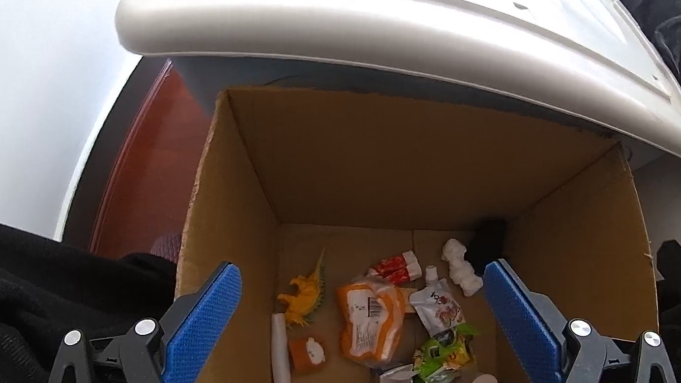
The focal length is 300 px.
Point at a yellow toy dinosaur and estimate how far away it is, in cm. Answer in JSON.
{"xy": [306, 295], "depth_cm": 38.0}
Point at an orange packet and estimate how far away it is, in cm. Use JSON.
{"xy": [370, 320], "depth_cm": 36.4}
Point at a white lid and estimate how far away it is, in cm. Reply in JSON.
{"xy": [387, 10], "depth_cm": 15.3}
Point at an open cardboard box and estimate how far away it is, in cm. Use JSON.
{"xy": [342, 167], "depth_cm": 28.1}
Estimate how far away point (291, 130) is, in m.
0.226
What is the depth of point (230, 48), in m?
0.149
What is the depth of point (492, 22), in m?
0.180
